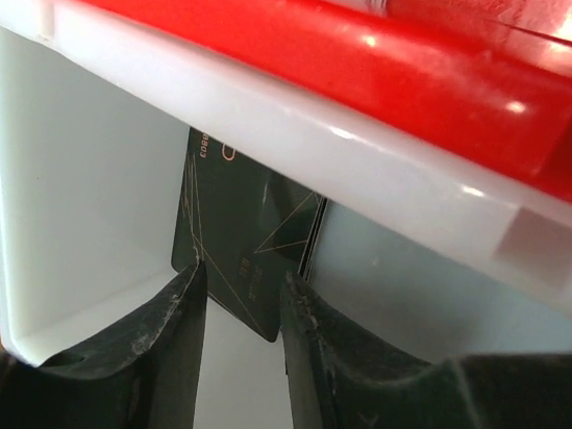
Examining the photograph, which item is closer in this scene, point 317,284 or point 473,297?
point 473,297

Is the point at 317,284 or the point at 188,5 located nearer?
the point at 188,5

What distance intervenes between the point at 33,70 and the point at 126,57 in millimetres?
53

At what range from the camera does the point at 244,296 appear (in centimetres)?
17.1

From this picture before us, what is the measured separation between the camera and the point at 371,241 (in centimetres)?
14.4

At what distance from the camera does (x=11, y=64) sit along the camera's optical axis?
100 mm

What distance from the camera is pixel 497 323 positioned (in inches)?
5.06

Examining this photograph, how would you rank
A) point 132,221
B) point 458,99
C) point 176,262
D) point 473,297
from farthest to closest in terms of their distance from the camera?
point 176,262 > point 132,221 > point 473,297 > point 458,99

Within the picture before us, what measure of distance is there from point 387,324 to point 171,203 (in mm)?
90

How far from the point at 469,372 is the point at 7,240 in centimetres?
12.9

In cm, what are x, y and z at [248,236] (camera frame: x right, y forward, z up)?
(-1.4, 16.2, -0.8)

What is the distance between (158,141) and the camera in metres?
0.15

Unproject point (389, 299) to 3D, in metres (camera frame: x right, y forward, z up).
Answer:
(0.033, 0.146, -0.027)

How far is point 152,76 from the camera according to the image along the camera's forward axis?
0.07 metres

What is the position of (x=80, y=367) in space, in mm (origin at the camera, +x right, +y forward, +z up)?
(-32, 66, -23)

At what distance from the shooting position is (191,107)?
0.06m

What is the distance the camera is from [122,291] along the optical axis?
6.70 inches

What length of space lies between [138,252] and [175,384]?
0.09 m

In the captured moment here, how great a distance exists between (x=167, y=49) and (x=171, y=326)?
56mm

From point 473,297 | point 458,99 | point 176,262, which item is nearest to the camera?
point 458,99

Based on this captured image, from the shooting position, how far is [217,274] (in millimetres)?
175

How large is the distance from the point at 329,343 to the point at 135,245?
4.09 inches

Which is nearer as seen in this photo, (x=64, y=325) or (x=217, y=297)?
(x=64, y=325)
